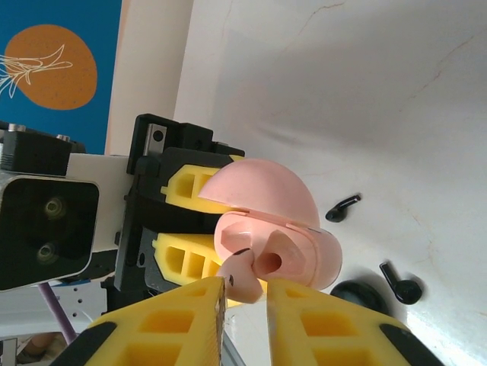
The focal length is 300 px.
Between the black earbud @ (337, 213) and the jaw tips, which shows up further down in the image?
the jaw tips

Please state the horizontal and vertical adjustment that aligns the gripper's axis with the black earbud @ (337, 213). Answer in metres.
right 0.078 metres / down 0.064 metres

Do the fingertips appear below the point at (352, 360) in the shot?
no

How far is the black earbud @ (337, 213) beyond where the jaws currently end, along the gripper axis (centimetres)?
around 14.6 centimetres

